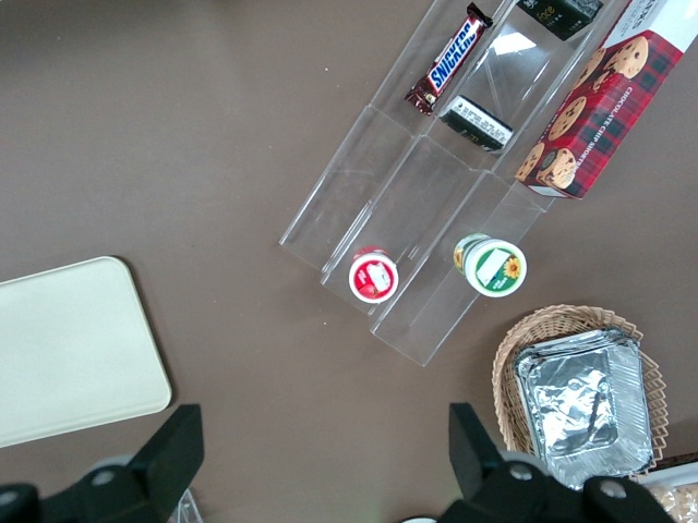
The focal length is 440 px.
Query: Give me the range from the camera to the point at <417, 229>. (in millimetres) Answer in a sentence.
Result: From the lens, the point at <417, 229> is about 614 millimetres away.
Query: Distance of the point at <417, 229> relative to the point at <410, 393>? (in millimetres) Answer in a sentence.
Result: The real-world distance between the point at <410, 393> and the point at <417, 229> is approximately 251 millimetres.
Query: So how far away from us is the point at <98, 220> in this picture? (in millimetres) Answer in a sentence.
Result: In camera coordinates, the point at <98, 220> has a depth of 618 millimetres.
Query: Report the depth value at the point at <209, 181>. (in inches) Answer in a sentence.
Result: The camera is separated from the point at <209, 181> by 23.8 inches.
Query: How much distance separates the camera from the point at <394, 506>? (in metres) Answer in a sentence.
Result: The point at <394, 506> is at a depth of 0.690 metres.
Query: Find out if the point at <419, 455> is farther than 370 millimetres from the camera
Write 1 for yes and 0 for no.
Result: 1
